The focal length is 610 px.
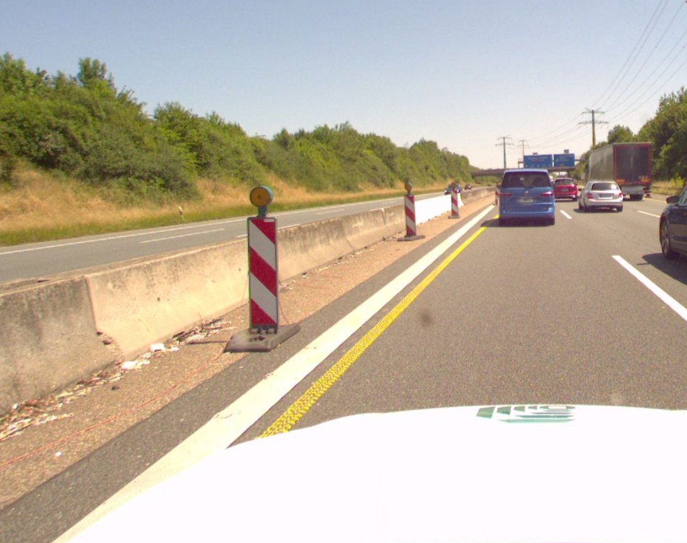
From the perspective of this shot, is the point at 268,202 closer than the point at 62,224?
No

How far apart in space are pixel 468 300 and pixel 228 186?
53426 mm

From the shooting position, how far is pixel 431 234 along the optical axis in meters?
17.3

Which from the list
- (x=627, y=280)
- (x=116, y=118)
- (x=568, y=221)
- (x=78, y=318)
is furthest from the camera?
(x=116, y=118)

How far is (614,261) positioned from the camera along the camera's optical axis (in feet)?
33.7

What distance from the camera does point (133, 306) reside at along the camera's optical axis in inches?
263

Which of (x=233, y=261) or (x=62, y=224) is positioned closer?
(x=233, y=261)

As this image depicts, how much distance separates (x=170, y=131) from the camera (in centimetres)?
5607

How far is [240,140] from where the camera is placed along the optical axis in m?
71.6

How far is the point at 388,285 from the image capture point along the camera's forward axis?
29.8ft

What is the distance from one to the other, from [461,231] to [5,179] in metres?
29.3

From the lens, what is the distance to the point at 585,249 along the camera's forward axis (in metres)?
12.3

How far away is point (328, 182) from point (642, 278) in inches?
2846

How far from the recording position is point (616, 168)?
3603 centimetres

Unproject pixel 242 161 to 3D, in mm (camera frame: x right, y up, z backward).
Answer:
(-8905, 10608, -62632)

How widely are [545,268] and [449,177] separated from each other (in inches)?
580

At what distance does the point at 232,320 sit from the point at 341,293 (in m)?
1.76

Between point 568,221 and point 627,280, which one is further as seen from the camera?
point 568,221

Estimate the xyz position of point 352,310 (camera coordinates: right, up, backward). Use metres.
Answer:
(0.19, -0.45, -7.60)

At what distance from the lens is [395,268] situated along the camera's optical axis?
10988mm

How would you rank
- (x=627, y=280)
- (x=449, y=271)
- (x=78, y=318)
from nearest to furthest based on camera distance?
(x=78, y=318) → (x=627, y=280) → (x=449, y=271)

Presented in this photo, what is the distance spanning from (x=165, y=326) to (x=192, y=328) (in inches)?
14.6

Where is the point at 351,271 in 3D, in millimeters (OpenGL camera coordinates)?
(236, 0, -10866)
